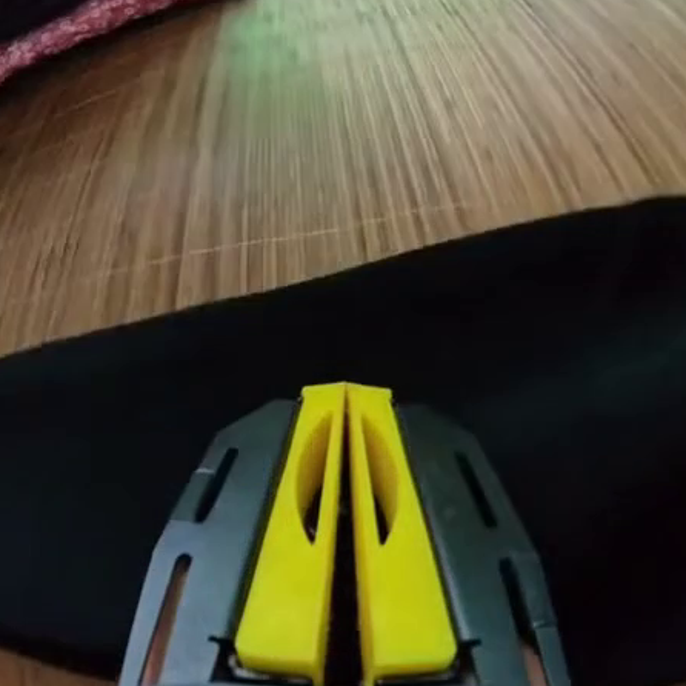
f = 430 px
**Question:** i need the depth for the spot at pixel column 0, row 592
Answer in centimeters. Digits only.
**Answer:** 14.8

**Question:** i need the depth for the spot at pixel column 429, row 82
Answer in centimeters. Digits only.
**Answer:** 26.6

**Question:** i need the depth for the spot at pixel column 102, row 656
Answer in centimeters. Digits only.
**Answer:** 13.3

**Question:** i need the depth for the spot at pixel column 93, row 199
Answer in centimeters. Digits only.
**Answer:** 26.5

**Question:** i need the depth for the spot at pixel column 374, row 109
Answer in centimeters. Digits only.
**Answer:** 25.8

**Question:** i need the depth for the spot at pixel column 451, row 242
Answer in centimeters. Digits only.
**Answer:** 20.2

